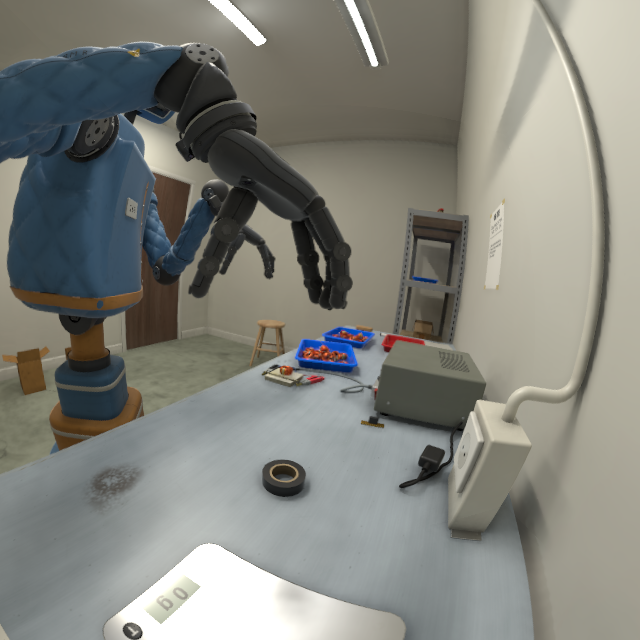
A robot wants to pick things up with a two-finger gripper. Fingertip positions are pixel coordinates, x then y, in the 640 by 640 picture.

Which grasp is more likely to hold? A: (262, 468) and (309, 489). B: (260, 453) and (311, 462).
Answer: A

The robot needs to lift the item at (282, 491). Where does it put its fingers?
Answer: [[255, 477], [312, 482]]

